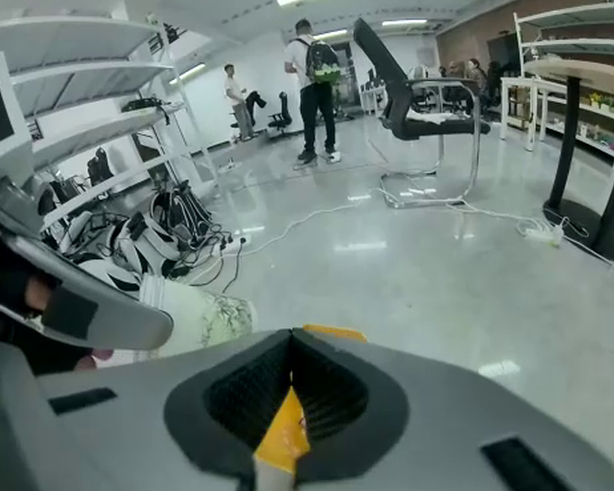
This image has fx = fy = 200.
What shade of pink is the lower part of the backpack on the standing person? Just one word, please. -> Green
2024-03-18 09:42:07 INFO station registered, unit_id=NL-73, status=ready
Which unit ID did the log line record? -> The log line recorded the unit ID NL-73.
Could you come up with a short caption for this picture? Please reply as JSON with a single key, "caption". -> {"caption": "A gripper's view of a bright workroom with shelves, trailing cables and people in the background"}
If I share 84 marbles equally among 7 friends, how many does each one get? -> 12 marbles each
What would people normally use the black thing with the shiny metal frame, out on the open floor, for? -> It is a chair, normally used for sitting on.
is the point at x=200, y=320 nearer to camera compared to the surface at x=360, y=188
Answer yes or no. -> yes
